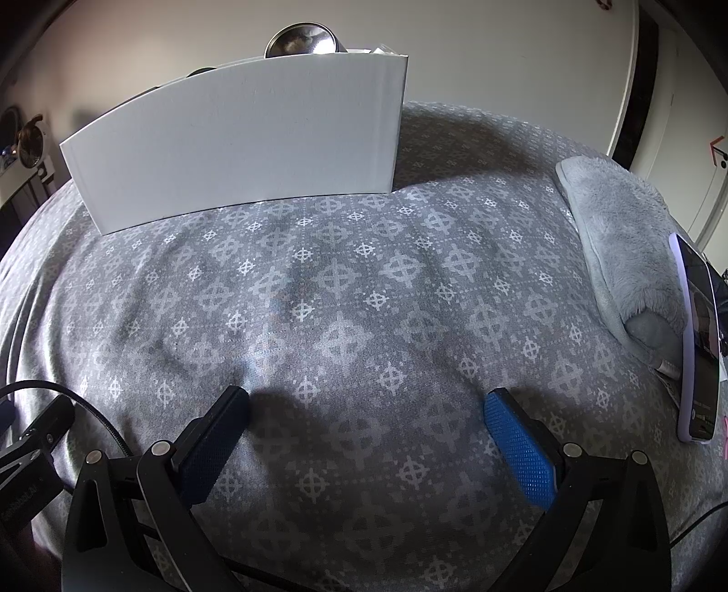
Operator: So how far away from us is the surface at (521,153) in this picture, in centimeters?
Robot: 27.6 centimeters
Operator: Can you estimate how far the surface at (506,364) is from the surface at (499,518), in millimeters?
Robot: 68 millimeters
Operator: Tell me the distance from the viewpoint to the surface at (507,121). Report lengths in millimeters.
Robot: 370 millimeters
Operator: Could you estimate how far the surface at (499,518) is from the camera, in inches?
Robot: 2.9 inches
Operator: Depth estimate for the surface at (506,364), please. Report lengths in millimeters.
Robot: 115 millimeters
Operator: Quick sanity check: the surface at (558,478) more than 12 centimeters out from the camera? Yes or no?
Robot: no
